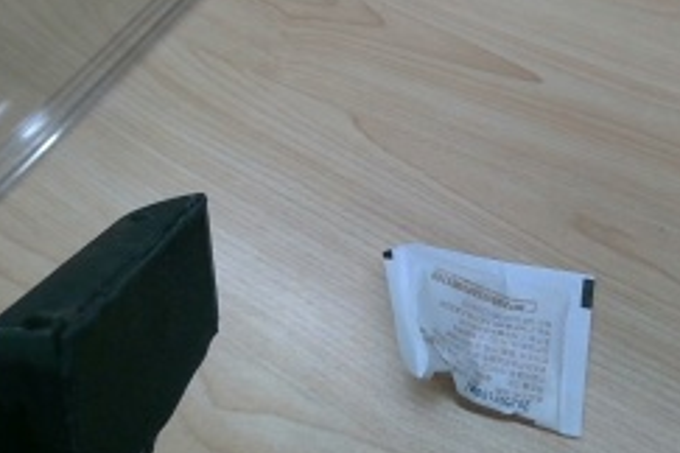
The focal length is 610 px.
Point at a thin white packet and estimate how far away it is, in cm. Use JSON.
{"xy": [491, 314], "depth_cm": 18.7}
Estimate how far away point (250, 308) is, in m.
0.196
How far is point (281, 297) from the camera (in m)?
0.198
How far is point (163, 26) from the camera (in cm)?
26.6
